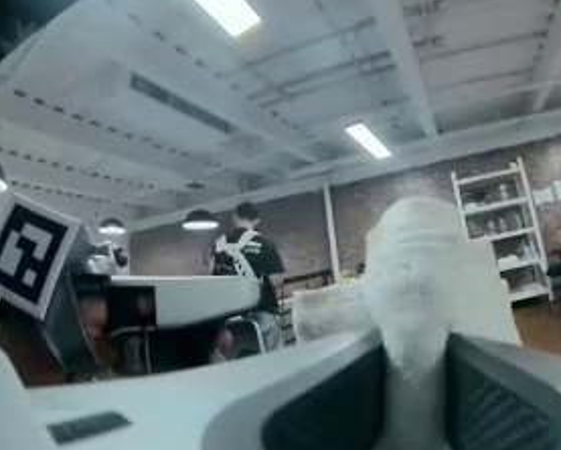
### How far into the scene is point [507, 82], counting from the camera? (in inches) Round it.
114in.

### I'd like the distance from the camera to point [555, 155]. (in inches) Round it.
127in.

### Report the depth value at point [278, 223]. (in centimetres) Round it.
571cm.

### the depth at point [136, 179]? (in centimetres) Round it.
613cm.

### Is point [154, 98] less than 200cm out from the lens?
No.

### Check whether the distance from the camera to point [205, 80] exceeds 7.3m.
No.

